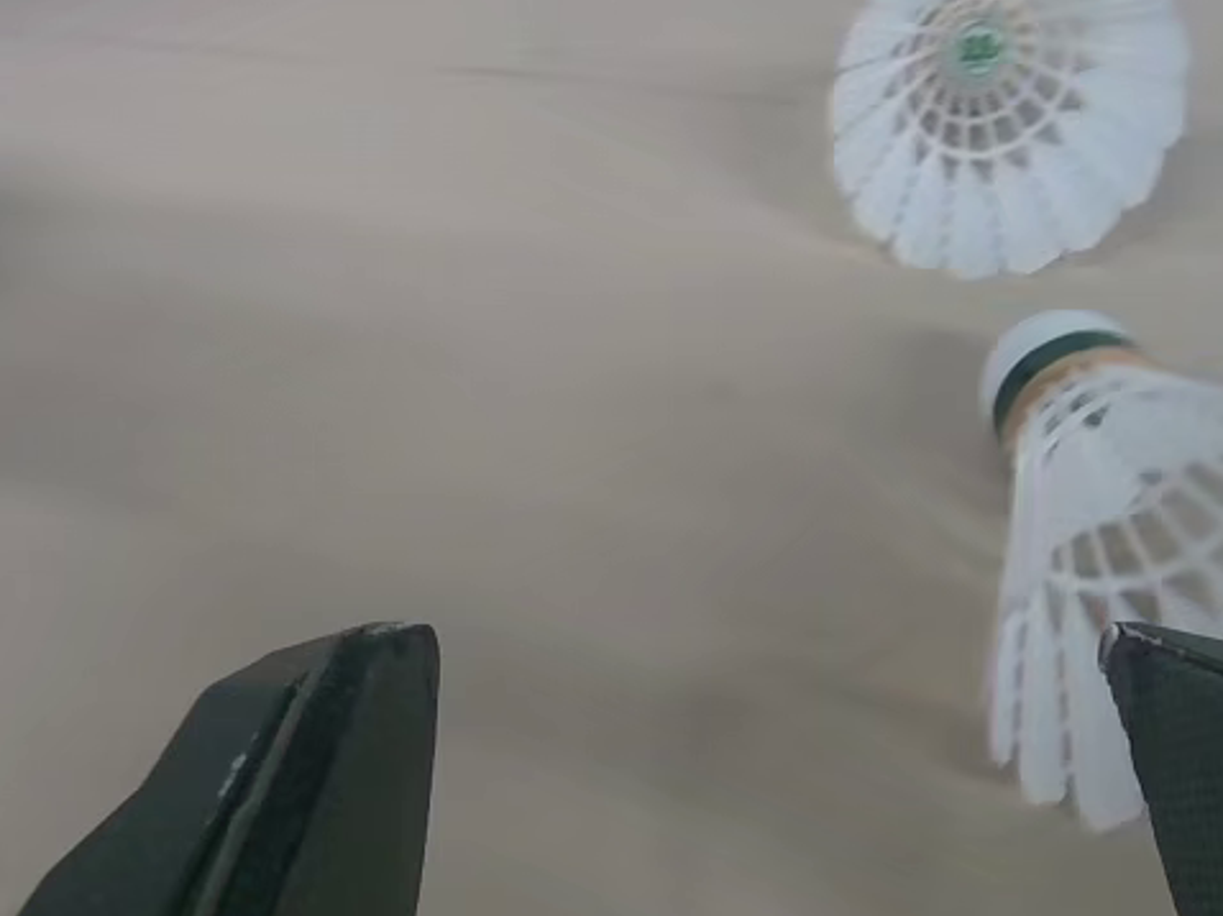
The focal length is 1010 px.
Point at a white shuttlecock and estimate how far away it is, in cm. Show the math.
Pixel: (1009, 106)
Opposite edges: (832, 110), (1183, 110)
Size in the image = 1183 - 832 = 351 px
True size ~ 7.3 cm
Depth = focal length * true size / size in the image = 1010 * 7.3 / 351 = 21.0 cm
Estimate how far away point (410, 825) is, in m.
0.090
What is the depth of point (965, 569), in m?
0.170
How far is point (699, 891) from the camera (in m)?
0.129
